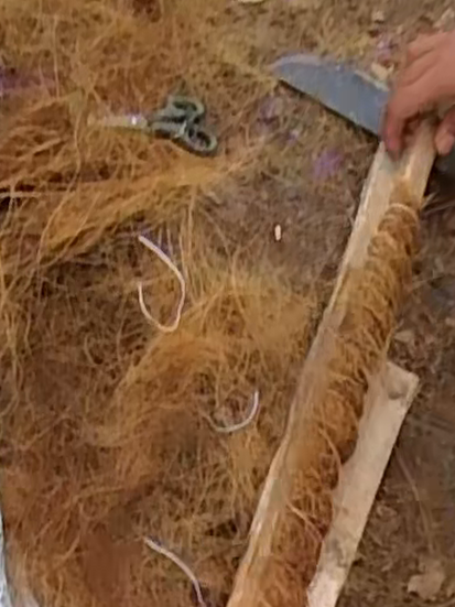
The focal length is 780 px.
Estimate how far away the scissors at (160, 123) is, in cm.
64.2
